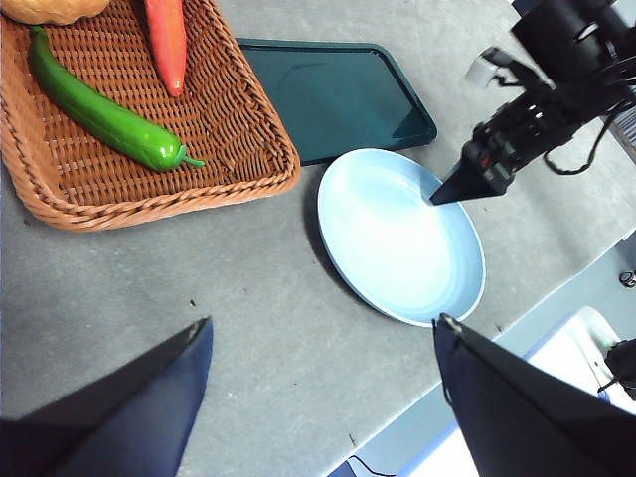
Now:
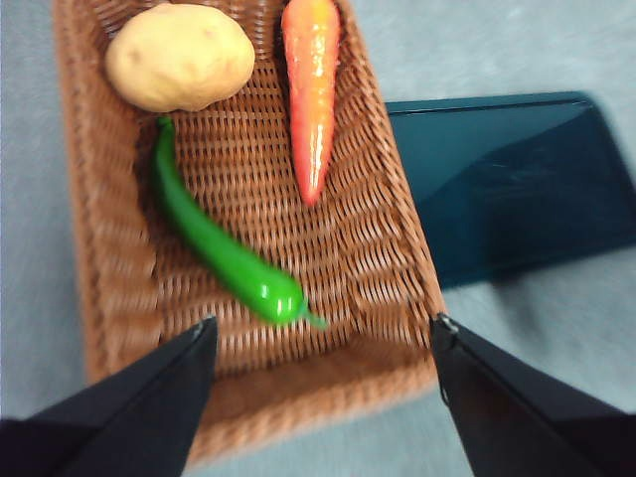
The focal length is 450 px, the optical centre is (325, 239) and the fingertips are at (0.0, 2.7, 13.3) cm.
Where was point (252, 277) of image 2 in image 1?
[137, 128]
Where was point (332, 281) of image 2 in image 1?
[203, 152]
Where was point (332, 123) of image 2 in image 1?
[185, 35]
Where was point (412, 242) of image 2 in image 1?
[262, 103]
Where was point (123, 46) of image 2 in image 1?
out of view
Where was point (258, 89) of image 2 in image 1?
[118, 19]
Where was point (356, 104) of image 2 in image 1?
[202, 20]
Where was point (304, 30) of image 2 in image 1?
out of view
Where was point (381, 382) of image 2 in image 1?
[252, 185]
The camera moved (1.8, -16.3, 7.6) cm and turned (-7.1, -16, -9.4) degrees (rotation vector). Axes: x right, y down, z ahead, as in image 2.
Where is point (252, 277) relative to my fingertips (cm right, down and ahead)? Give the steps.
Match in image 1: (137, 128)
Lens distortion: small
Corrected for the turn = (137, 128) rotated by (7.1, 16, 9.4) degrees = (291, 58)
Parallax in y = 58 - 277 = -219 px
Pixels from centre = 58 - 239 = -181 px
Depth = (focal length * move down - pixels from centre * move ahead) / parallax = (450 * (-16.3) - (-181) * 7.6) / (-219) = (-7335 - (-1375.6)) / (-219) = -5959.4 / (-219) = 27.2 cm
Right of the camera = (x - centre x) * depth / focal length = (252 - 325) * 27.2 / 450 = -4.4 cm
Down from the camera = (y - centre y) * depth / focal length = (277 - 239) * 27.2 / 450 = 2.3 cm
From the fingertips = (right, down, depth) - fingertips = (-4.4, 2.3, 27.2) - (0.0, 2.7, 13.3) = (-4.4, -0.4, 13.9) cm
Between the fingers? no
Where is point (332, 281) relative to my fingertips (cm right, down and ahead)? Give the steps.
Match in image 1: (203, 152)
Lens distortion: small
Corrected for the turn = (203, 152) rotated by (7.1, 16, 9.4) degrees = (350, 87)
Parallax in y = 87 - 281 = -194 px
Pixels from centre = 87 - 239 = -152 px
Depth = (focal length * move down - pixels from centre * move ahead) / parallax = (450 * (-16.3) - (-152) * 7.6) / (-194) = (-7335 - (-1155.2)) / (-194) = -6179.8 / (-194) = 31.9 cm
Right of the camera = (x - centre x) * depth / focal length = (332 - 325) * 31.9 / 450 = 0.5 cm
Down from the camera = (y - centre y) * depth / focal length = (281 - 239) * 31.9 / 450 = 3.0 cm
From the fingertips = (right, down, depth) - fingertips = (0.5, 3.0, 31.9) - (0.0, 2.7, 13.3) = (0.5, 0.3, 18.6) cm
Between the fingers? no
